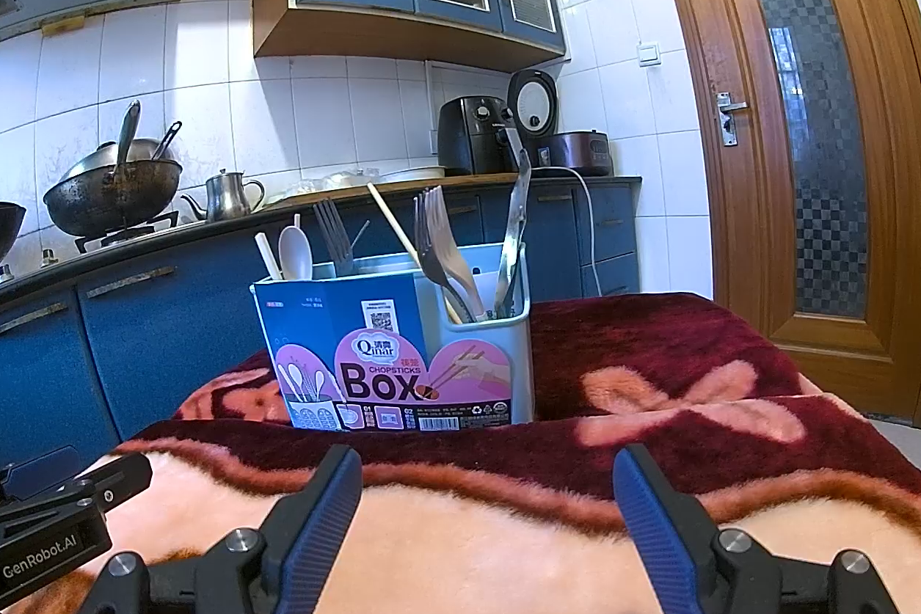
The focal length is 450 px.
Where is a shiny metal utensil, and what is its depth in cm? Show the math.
Pixel: (425, 251)
Edge pixels: (414, 218), (458, 320)
Size in the image = √((458 − 414)² + (320 − 218)²) = 111 px
Physical size ≈ 6.6 cm
Depth = focal length × physical size / size in the image = 450 × 6.6 / 111 = 26.8 cm
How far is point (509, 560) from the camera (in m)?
0.167
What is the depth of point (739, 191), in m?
1.218
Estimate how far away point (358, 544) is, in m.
0.185
